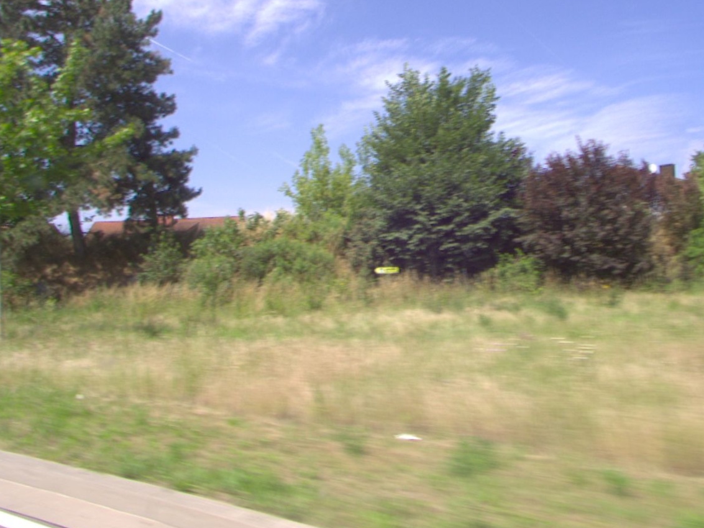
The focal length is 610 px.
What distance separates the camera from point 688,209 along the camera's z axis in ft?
70.7

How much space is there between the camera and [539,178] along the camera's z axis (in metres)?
20.3

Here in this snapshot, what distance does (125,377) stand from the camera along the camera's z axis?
25.3 ft

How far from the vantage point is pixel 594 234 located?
18.4 m

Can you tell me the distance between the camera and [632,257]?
1849 centimetres

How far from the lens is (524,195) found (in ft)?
74.7

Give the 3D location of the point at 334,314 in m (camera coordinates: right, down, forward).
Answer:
(-0.43, 1.28, 16.05)

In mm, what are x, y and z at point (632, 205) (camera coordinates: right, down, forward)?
(8991, -1805, 18806)

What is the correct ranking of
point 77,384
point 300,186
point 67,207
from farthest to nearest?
point 300,186 → point 67,207 → point 77,384

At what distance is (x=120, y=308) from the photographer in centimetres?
1911

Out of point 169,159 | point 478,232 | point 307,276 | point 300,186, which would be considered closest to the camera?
point 307,276

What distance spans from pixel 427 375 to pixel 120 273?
1945cm

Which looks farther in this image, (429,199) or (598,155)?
(429,199)

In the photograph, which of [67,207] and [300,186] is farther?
[300,186]

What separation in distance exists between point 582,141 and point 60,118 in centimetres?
1501

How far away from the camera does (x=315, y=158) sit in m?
24.5

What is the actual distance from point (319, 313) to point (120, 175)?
9884 millimetres

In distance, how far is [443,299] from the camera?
16083mm

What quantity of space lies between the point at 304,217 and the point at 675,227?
1463 cm

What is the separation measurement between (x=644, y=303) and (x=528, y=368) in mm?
11012

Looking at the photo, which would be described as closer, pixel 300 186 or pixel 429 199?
pixel 429 199

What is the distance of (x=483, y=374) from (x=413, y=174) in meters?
15.0

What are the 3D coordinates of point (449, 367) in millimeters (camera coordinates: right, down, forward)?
(1066, 1084, 6559)
